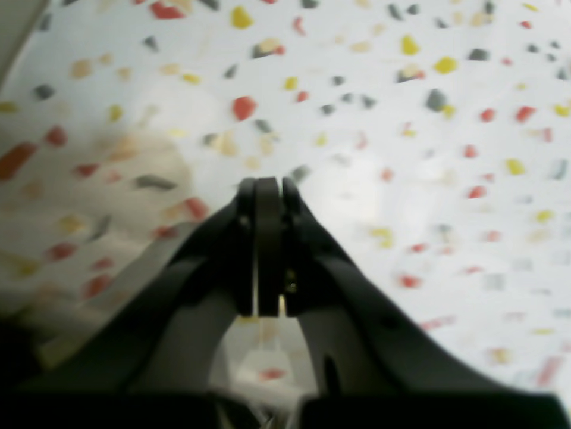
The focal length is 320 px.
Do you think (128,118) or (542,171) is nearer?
(128,118)

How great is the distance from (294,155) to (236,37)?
0.236 ft

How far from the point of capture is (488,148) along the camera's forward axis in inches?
7.84

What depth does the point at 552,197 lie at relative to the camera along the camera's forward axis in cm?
20.4

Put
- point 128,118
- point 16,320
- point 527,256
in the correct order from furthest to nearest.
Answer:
point 527,256
point 128,118
point 16,320

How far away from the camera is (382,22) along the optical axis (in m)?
0.194

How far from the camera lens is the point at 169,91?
0.546 ft

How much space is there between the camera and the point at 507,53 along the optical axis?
0.680 ft

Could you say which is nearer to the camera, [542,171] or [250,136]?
[250,136]

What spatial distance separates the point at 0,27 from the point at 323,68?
16.9 centimetres

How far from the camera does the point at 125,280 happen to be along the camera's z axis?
145 mm

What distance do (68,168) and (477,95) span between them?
231 millimetres

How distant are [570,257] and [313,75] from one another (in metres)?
0.188

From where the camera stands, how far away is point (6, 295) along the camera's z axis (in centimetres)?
12.6

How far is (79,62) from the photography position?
0.500ft

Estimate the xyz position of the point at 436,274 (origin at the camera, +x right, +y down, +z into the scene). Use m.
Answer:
(0.084, 0.033, 0.186)

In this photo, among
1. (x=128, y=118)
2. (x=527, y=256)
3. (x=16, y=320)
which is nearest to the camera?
(x=16, y=320)

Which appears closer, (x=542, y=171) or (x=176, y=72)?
(x=176, y=72)

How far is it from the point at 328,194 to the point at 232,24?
0.352 ft

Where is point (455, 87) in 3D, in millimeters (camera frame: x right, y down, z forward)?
(100, -76, 199)

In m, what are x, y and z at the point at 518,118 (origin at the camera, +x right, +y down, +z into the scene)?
(0.141, -0.058, 0.205)

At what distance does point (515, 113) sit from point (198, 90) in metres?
0.189

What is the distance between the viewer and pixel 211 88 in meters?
0.172
